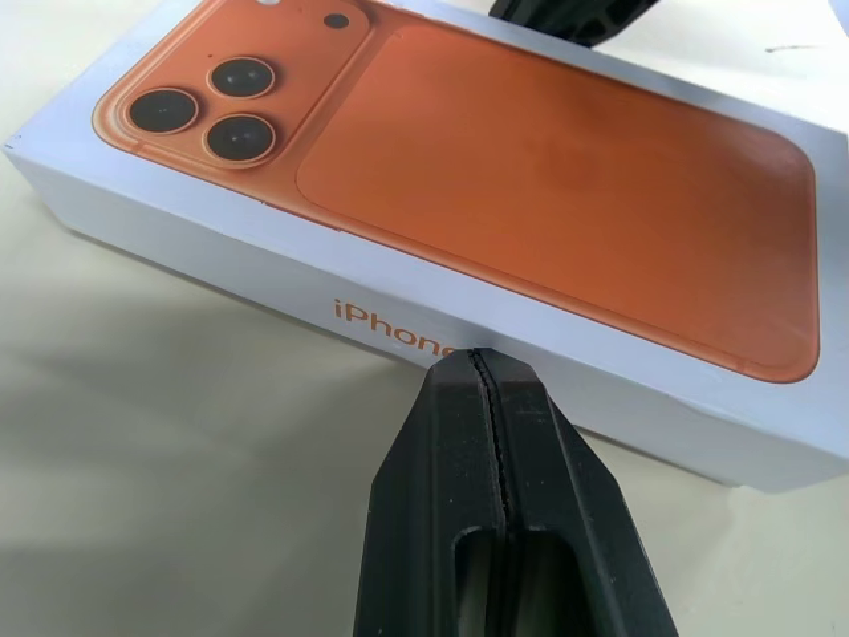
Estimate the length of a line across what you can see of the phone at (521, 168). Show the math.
Real span ~ 14.6 cm
Edge pixels: (162, 41), (816, 273)
Span in the image = sqrt((816 - 162)**2 + (273 - 41)**2) = 694 px
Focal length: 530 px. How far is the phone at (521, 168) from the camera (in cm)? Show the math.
Distance = focal length * real span / span in the image = 530 * 14.6 / 694 = 11.1 cm
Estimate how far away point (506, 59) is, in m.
0.124
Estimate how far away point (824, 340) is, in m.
0.093
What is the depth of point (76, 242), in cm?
12.5
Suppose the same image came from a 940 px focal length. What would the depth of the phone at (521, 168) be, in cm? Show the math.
Distance = focal length * real span / span in the image = 940 * 14.6 / 694 = 19.8 cm
